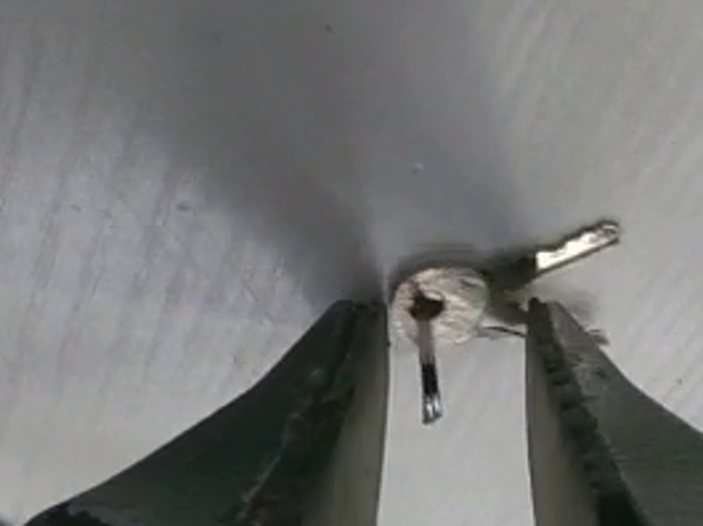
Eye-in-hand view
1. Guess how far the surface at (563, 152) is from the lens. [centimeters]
approximately 13.6 centimeters
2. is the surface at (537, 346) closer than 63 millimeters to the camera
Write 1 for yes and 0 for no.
0
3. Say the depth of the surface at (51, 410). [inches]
approximately 6.2 inches
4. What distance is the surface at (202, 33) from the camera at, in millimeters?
approximately 117 millimeters
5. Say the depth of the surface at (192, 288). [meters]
approximately 0.144 meters
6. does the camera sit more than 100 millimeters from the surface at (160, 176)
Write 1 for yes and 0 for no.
1
